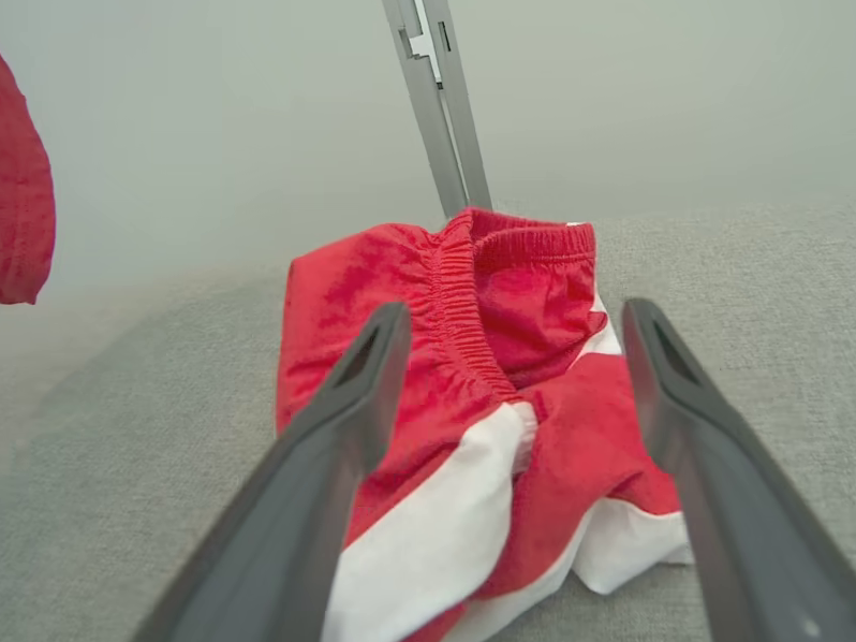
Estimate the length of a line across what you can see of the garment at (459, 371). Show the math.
Real span ≈ 14.7 cm
Opposite edges: (432, 234), (510, 621)
Span in pixels = √((510 − 432)² + (621 − 234)²) = 395 px
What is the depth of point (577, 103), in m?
0.663
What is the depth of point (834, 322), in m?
0.255
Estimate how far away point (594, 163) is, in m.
0.702
